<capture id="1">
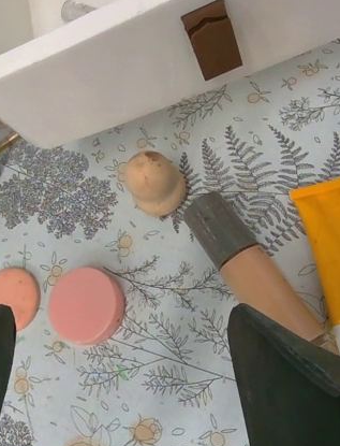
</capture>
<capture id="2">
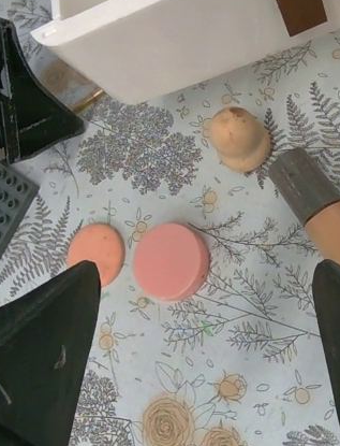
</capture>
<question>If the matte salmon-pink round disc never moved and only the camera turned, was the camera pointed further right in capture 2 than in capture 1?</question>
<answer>no</answer>
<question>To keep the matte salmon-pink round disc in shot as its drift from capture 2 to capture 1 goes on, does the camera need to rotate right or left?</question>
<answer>left</answer>
